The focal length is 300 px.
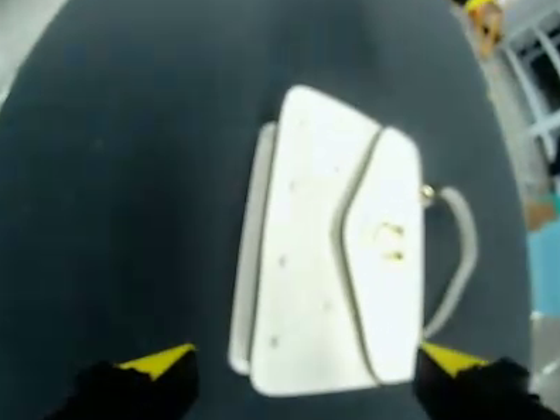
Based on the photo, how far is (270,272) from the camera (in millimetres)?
164

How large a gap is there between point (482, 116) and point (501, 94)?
2.472 metres

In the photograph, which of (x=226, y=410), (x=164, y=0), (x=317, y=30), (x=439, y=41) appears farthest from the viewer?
(x=439, y=41)

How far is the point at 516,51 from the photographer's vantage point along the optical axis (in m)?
2.504

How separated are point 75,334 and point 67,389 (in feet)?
0.148

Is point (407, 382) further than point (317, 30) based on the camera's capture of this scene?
No

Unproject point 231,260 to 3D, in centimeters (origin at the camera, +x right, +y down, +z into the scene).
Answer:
(-3.6, 3.7, 21.7)

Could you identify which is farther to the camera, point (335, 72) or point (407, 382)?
point (335, 72)

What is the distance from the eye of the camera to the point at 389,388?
22.4 centimetres

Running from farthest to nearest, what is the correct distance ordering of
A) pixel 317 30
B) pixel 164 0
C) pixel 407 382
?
pixel 317 30 → pixel 164 0 → pixel 407 382

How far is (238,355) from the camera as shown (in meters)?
0.198

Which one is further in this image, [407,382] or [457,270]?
[457,270]

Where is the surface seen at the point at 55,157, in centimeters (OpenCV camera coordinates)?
(-18.3, -4.7, 19.4)

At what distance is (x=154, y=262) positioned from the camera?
20.0cm

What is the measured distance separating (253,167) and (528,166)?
2.645m

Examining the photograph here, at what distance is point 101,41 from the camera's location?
0.233 m

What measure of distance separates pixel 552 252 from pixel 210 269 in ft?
5.827

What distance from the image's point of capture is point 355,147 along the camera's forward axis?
0.210 metres

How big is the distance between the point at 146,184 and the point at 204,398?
163 millimetres

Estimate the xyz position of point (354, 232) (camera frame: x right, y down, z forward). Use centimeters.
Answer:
(4.7, 1.4, 18.7)

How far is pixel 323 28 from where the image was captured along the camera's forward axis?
0.326m

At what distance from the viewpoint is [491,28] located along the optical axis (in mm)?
2109

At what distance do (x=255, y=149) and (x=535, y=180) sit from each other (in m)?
2.693
